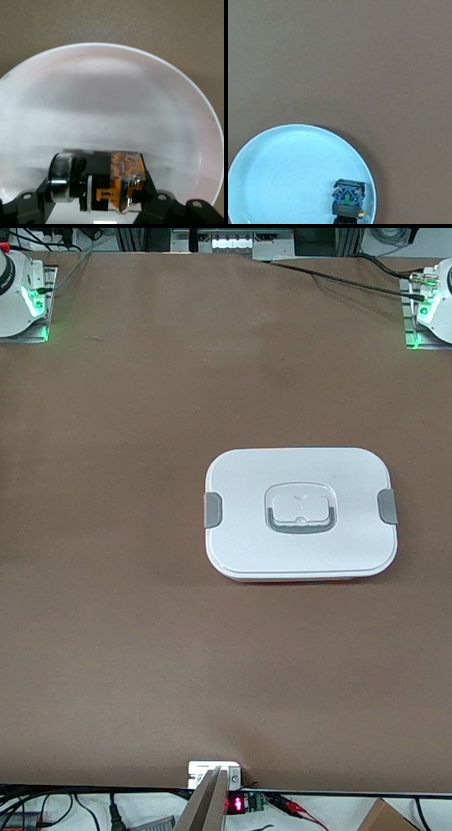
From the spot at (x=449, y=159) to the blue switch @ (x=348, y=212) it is 13.8 centimetres.
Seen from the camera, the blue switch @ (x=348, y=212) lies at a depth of 54.0 centimetres.
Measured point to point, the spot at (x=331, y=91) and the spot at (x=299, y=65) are 4.9 centimetres apart.
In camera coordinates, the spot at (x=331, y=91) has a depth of 56.4 centimetres.
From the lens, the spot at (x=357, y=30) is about 55.3 centimetres away.
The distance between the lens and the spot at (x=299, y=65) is 57.1 centimetres.
